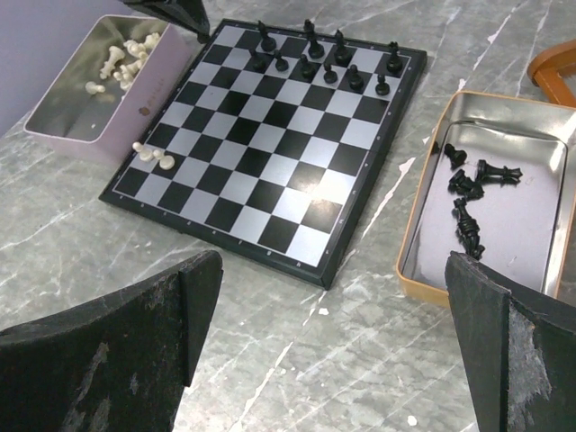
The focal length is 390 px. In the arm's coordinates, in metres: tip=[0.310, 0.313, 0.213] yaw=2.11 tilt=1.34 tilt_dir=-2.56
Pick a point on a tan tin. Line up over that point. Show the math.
Tan tin: at (516, 101)
Spot straight below the gripper: (382, 344)
Gap right in the picture ~ 0.133 m
Gap up in the picture ~ 0.198 m
Picture right, in the arm's axes = (cos(yaw), sin(yaw)) = (cos(2.11), sin(2.11)) = (-0.513, 0.858)
Picture up, in the arm's axes = (-sin(yaw), cos(yaw)) = (-0.858, -0.513)
Move = gap right * picture right + gap up * picture up = 0.133 * (-0.513, 0.858) + 0.198 * (-0.858, -0.513) = (-0.238, 0.013) m
Goal = tip + move = (0.310, 0.313) + (-0.238, 0.013) = (0.072, 0.326) m
Distance to move = sqrt((-0.238)**2 + 0.013**2) = 0.238 m
Lined up to begin with (within 0.02 m)? 0.238 >= 0.02, so no
